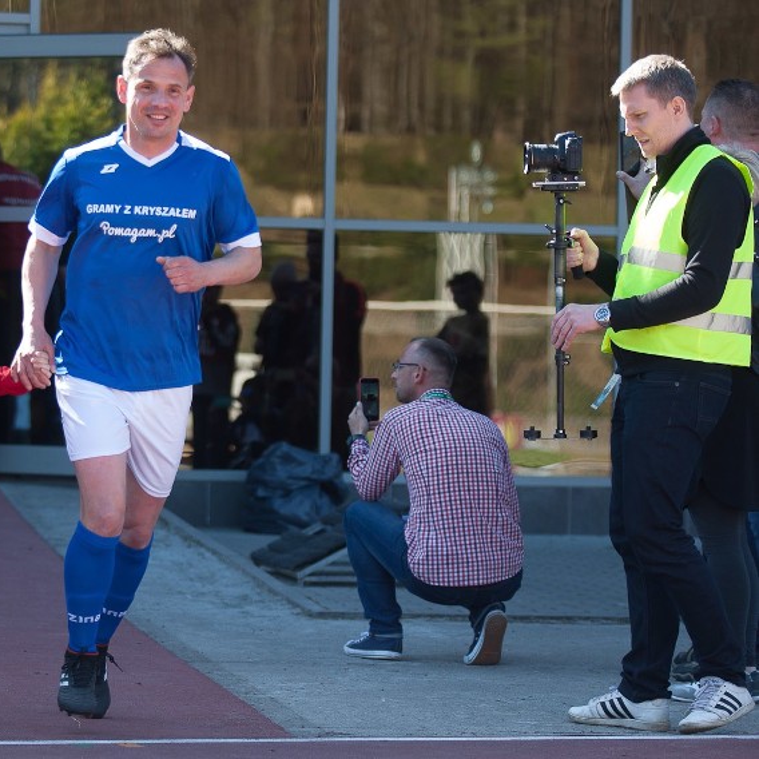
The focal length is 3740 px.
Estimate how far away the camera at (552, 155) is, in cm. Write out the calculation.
Endpoints: (522, 152), (582, 152)
Real span ≈ 19.8 cm
Span in the image = 582 - 522 = 60 px
Distance = focal length × real span / span in the image = 3740 × 19.8 / 60 = 1234.2 cm
